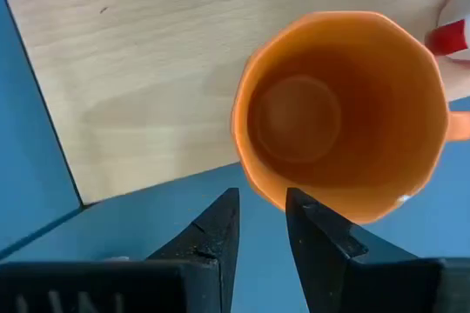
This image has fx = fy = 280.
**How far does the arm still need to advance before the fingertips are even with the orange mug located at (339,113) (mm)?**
Roughly 106 mm

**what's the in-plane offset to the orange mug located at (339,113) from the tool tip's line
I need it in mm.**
Right 60 mm; up 14 mm

